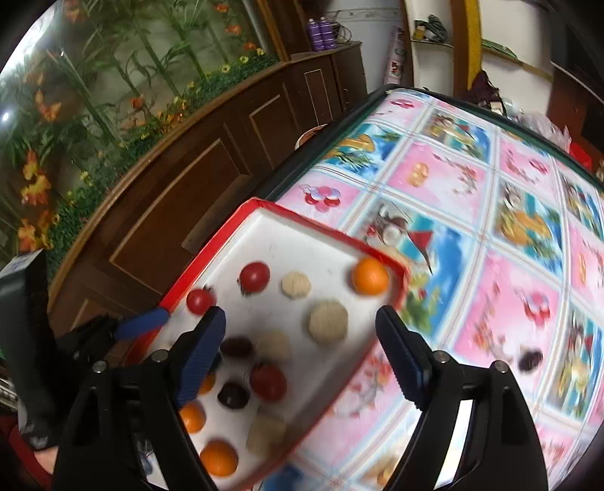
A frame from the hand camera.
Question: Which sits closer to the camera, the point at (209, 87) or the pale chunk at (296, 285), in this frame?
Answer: The pale chunk at (296, 285).

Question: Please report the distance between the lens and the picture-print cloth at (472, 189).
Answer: 9.3 in.

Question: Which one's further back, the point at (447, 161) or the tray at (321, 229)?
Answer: The point at (447, 161).

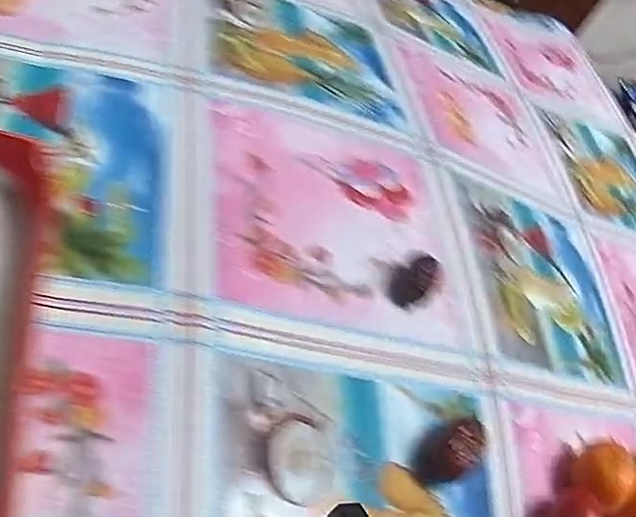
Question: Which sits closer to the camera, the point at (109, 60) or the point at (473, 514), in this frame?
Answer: The point at (473, 514).

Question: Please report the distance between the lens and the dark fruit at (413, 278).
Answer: 10.3 in.

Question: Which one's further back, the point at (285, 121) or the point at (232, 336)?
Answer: The point at (285, 121).

